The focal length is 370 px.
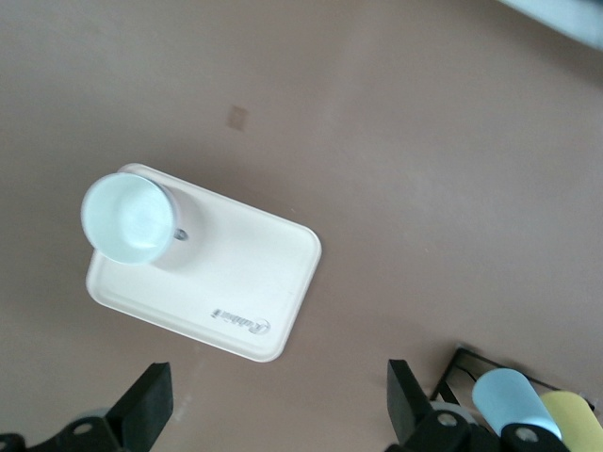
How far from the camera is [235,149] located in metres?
0.506

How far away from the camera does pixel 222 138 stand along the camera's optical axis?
504mm

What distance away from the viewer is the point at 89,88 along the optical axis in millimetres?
496

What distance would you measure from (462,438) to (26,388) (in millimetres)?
709

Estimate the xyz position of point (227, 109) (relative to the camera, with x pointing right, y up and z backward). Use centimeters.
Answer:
(-10.5, 16.4, -49.7)

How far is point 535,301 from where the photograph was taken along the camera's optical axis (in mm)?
534

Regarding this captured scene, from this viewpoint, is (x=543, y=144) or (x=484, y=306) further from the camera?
(x=484, y=306)

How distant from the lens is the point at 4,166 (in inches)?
20.39

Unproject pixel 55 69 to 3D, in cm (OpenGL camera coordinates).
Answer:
(-34.0, 21.9, -49.3)

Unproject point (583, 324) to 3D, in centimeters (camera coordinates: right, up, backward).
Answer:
(41.6, -14.0, -53.9)

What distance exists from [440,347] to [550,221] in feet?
0.787

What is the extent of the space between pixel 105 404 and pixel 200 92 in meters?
0.505

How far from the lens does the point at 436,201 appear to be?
20.15 inches

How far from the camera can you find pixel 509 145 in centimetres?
49.6

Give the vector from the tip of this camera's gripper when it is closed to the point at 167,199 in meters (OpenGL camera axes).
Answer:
(-0.164, 0.102, -0.299)

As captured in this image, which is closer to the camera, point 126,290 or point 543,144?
point 543,144

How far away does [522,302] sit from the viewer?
535mm

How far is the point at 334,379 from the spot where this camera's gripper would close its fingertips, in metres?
0.437

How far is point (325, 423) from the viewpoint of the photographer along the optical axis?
57.6 cm

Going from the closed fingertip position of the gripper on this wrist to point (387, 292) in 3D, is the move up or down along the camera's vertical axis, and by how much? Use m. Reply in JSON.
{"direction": "down", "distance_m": 0.029}

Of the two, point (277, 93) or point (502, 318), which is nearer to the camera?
point (277, 93)

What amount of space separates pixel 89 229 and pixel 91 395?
290 millimetres

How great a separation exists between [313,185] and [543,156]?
0.319m

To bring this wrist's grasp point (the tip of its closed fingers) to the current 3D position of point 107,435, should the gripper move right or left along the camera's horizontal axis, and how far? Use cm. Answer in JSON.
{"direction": "left", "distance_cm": 4.4}

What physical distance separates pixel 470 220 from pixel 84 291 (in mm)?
579
